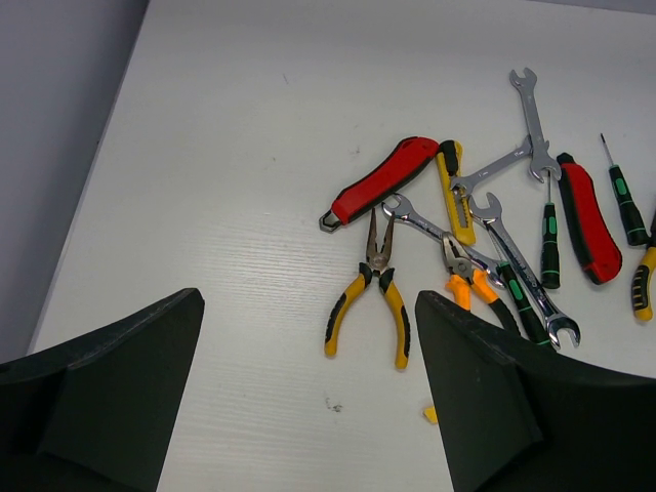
Would an arrow drawn from the gripper pointing away from the red-handled cutter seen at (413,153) aim to the left or right?
left
Suppose a hand presses on the camera-view right side of the red-handled cutter and shoves it sideways; will the red-handled cutter go toward the gripper or away from the gripper?
toward the gripper
